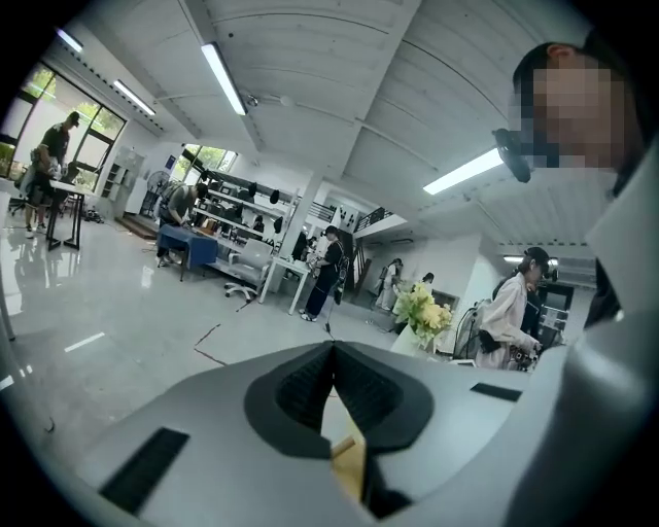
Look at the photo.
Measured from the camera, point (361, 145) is 2027 mm away.
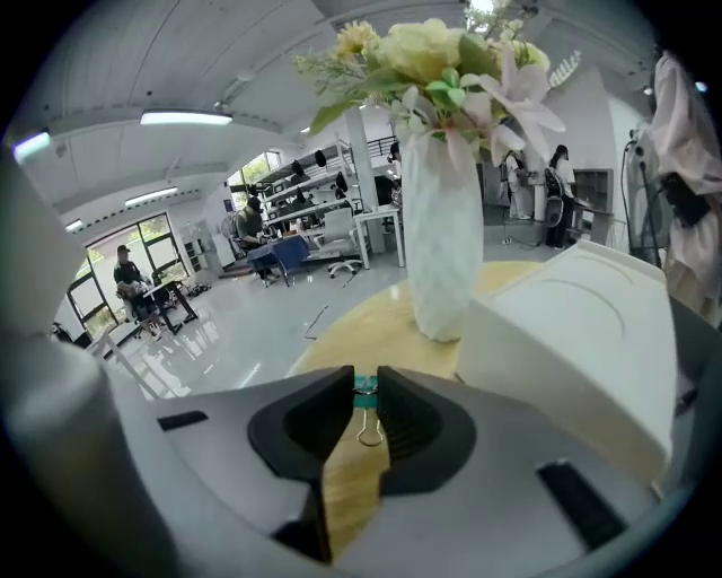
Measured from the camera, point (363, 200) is 2658 mm away.
